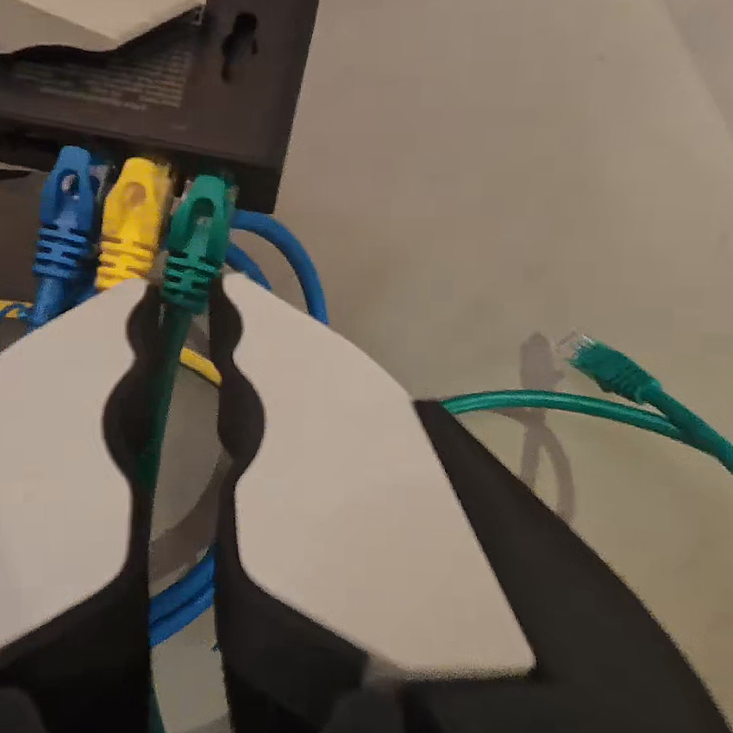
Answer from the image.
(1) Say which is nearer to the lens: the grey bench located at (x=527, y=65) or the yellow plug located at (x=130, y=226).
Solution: the yellow plug
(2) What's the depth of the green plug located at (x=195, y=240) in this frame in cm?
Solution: about 13.8 centimeters
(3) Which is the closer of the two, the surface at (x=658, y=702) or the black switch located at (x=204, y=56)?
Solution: the surface at (x=658, y=702)
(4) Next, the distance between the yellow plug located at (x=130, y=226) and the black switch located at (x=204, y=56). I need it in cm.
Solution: about 3.9 centimeters
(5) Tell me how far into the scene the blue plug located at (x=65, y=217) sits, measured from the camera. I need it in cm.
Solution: about 13.6 centimeters
